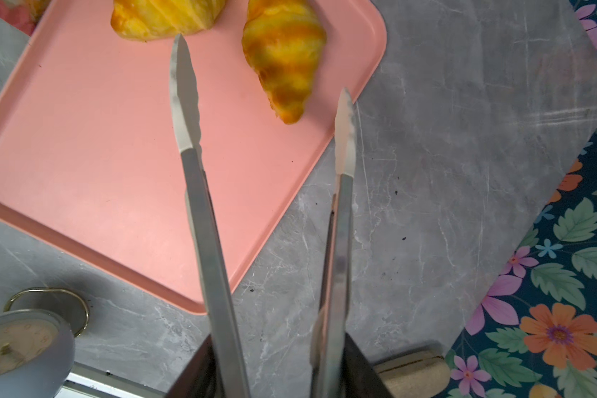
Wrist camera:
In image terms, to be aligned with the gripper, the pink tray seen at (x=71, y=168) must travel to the right.
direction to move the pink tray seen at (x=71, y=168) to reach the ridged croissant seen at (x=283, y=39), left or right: right
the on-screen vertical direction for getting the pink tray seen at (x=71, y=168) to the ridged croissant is up
